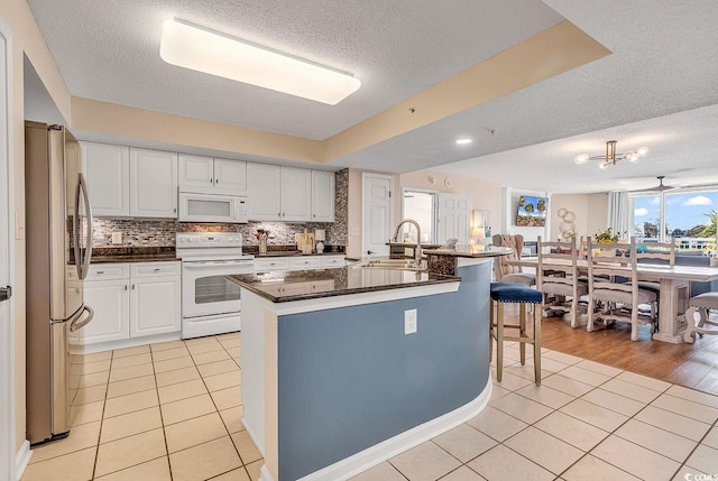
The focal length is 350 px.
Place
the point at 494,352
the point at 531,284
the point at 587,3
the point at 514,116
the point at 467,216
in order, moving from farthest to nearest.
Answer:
1. the point at 467,216
2. the point at 531,284
3. the point at 494,352
4. the point at 514,116
5. the point at 587,3

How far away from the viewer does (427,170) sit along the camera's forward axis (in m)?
6.50

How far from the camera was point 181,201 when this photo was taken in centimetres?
395

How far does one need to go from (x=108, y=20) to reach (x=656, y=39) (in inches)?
119

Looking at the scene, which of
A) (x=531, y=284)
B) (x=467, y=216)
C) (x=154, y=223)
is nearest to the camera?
(x=154, y=223)

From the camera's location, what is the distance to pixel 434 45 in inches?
90.0

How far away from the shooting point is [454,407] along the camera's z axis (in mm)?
2148

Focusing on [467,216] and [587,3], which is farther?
[467,216]

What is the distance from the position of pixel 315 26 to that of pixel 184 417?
8.47 feet

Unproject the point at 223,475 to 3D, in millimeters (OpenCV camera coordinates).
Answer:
(-661, 1153, 1691)

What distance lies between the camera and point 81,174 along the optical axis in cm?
218

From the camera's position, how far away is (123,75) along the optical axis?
2.74 metres

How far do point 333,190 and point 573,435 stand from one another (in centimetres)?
400

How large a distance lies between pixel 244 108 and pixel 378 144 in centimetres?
140

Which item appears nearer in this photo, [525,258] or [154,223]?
[154,223]

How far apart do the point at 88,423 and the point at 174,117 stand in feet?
9.34

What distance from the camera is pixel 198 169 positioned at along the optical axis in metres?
4.09

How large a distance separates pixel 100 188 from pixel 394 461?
3777 mm

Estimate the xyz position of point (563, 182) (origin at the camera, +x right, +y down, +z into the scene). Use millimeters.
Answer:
(4664, -1329, 7875)

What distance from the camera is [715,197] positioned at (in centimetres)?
803

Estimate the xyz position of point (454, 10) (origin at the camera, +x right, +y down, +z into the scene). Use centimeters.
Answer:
(54, -128, 193)

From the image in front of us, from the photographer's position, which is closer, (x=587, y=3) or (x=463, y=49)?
(x=587, y=3)

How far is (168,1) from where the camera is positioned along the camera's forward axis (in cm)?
189
